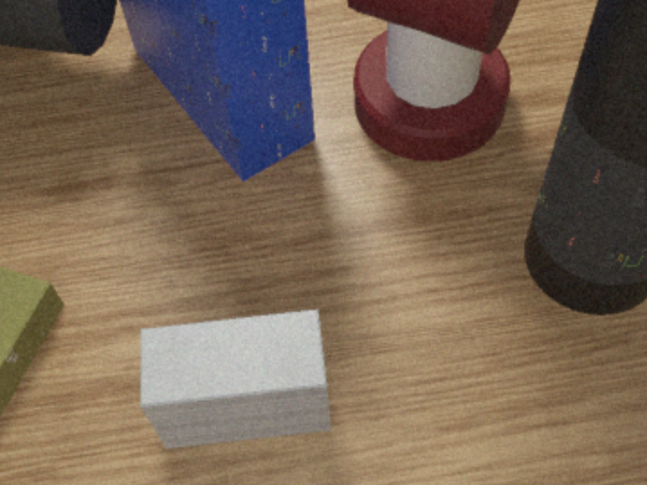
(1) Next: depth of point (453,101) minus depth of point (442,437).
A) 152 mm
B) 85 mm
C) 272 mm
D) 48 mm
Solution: B
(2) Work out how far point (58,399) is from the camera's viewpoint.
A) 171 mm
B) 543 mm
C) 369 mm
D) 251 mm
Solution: B
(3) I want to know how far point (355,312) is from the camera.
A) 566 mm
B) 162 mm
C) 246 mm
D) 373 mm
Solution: A
